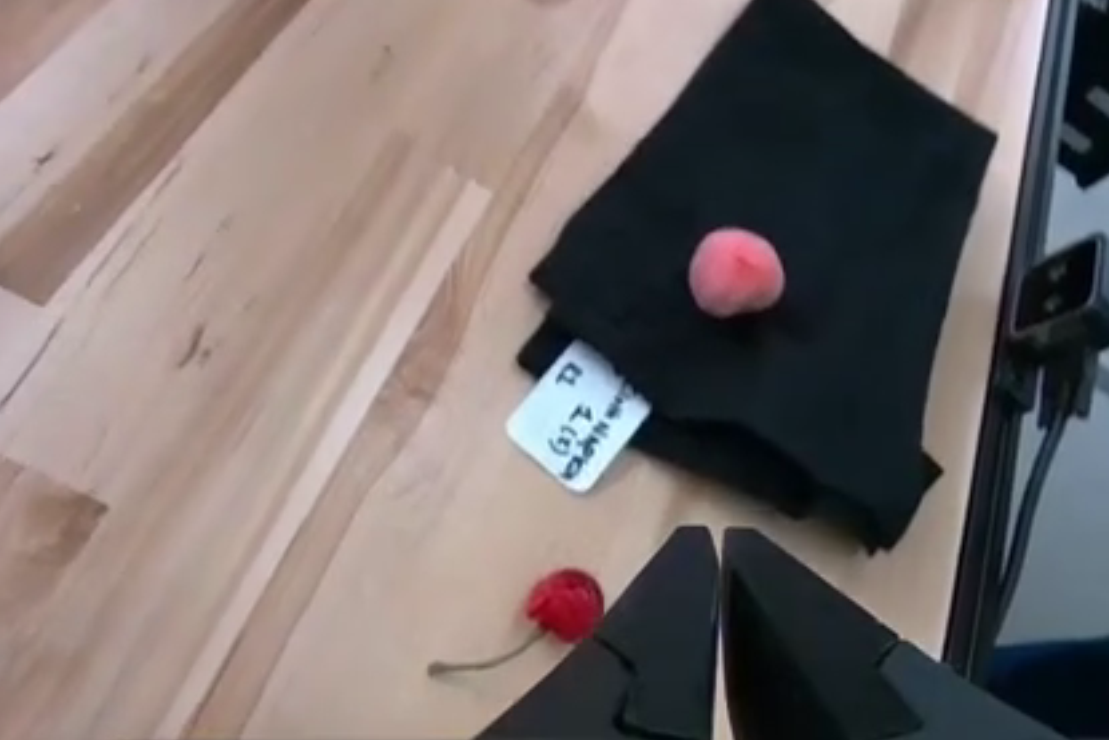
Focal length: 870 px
(1) Suppose the image is mirrored top-to-bottom; is the cherry at pixel column 562, row 605 then positioned lower in it than the pink peach?
Solution: no
(2) If the photo were cut vertically halfway between the cherry at pixel column 562, row 605 and the pink peach, would the pink peach be on the left or right piece?
Solution: right
(3) In a Ken Burns effect going from the cherry at pixel column 562, row 605 to the pink peach, does the view drift left or right?
Solution: right
